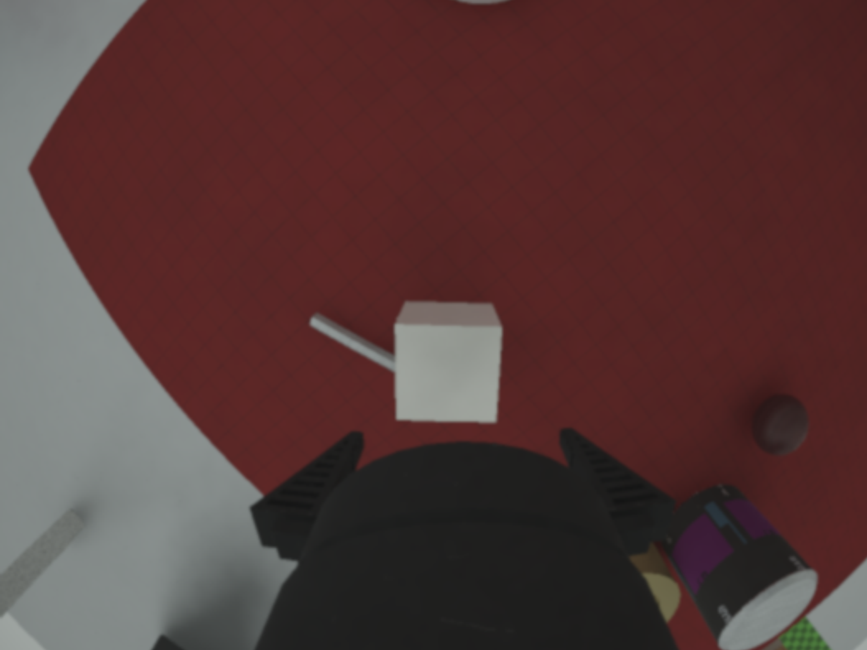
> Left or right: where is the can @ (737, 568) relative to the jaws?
Right, judging by the image.
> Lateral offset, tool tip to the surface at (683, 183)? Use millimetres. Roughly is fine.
128 mm right, roughly.
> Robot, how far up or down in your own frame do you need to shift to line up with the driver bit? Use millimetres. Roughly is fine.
Around 9 mm up, I think.
